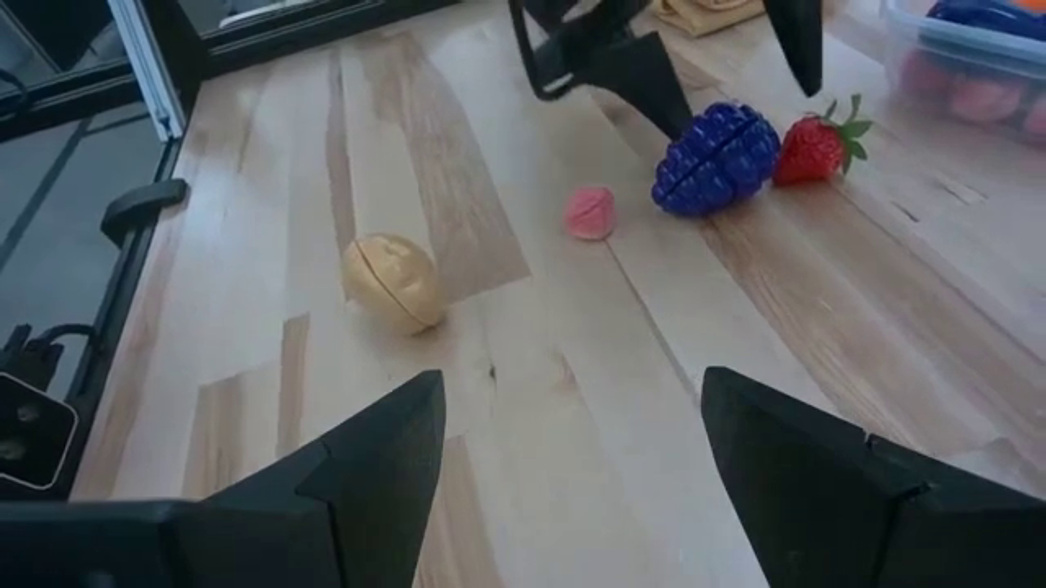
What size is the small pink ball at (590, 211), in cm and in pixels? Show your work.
Real size ≈ 2.7 cm
Opposite edges: (590, 187), (590, 239)
Size in pixels = 239 - 187 = 52 px
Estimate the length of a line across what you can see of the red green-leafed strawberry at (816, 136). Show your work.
Real size ≈ 3.3 cm
Opposite edges: (809, 115), (829, 175)
Size in pixels = √((829 - 809)² + (175 - 115)²) = 63 px
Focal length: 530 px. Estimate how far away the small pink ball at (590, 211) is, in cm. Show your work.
Distance from the camera = focal length × real size / size in pixels = 530 × 2.7 / 52 = 27.5 cm
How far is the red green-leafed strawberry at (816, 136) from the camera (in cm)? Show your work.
Distance from the camera = focal length × real size / size in pixels = 530 × 3.3 / 63 = 27.8 cm
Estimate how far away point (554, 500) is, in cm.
19.8
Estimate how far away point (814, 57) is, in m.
0.233
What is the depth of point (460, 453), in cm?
21.8
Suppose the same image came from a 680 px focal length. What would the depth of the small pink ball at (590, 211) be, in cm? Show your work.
Distance from the camera = focal length × real size / size in pixels = 680 × 2.7 / 52 = 35.3 cm
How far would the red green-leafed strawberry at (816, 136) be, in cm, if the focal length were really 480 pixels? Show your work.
Distance from the camera = focal length × real size / size in pixels = 480 × 3.3 / 63 = 25.1 cm
